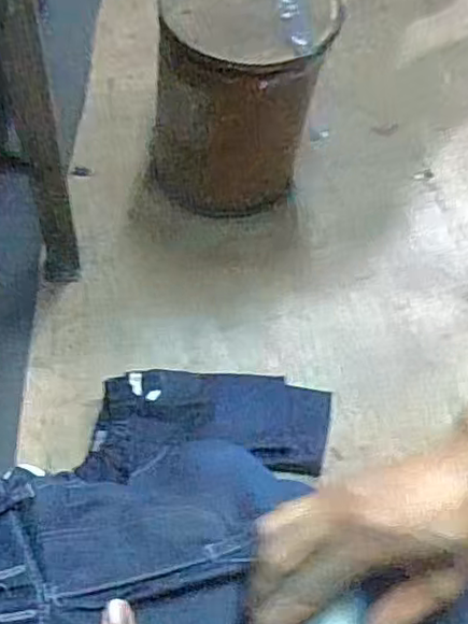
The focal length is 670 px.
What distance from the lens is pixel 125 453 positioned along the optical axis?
1303mm

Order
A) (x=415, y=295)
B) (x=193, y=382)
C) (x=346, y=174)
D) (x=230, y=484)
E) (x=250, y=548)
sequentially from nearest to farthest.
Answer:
(x=250, y=548) < (x=230, y=484) < (x=193, y=382) < (x=415, y=295) < (x=346, y=174)

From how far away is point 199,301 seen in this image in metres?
1.72

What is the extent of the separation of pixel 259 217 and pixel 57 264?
0.54m

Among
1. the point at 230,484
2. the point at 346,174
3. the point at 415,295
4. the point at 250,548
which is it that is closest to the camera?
the point at 250,548

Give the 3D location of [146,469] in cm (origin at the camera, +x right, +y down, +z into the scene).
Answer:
(-17.2, 31.2, 128.9)

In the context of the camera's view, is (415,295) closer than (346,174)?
Yes

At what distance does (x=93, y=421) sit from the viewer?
1.41 m

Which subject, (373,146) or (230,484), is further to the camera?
(373,146)

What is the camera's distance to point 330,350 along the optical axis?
1.56 metres

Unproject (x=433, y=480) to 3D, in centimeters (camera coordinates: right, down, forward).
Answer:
(9.9, 8.7, 34.5)

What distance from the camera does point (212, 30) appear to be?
1484 millimetres

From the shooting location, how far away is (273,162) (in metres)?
1.85

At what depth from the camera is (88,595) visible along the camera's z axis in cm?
36.1

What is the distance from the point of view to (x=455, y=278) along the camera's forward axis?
1.74 metres

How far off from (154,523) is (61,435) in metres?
1.08

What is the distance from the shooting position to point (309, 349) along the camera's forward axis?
155.9 centimetres

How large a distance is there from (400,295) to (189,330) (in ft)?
1.66

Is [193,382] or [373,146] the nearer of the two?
[193,382]

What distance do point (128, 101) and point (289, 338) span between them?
2.702ft

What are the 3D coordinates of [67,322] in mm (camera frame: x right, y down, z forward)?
(-375, 27, 1499)

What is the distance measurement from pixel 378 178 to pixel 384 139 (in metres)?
0.11

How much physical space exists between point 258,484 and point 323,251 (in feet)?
2.23
